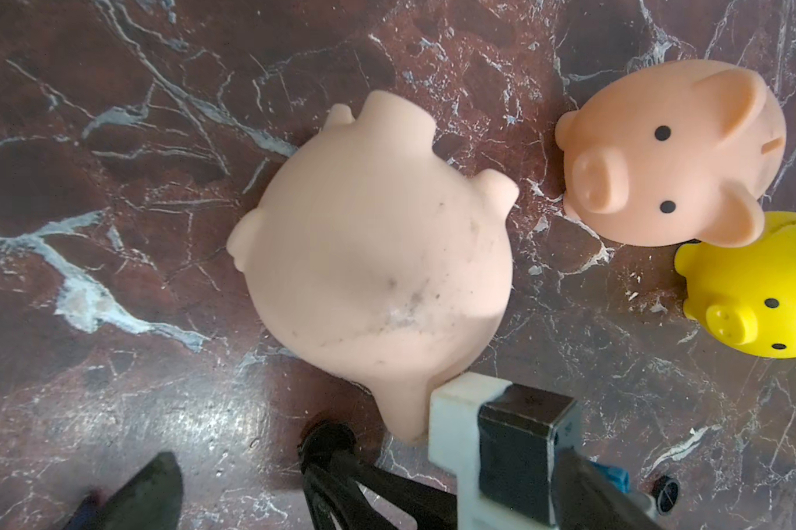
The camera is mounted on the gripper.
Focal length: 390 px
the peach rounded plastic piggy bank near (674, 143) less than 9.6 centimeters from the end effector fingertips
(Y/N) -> N
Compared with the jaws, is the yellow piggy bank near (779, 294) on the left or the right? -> The yellow piggy bank near (779, 294)? right.
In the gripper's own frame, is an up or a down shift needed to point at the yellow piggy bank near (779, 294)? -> It's down in the gripper's frame.
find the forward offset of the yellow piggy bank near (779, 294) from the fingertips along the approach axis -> Still 175 millimeters.
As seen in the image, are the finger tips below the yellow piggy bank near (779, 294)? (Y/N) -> Y.
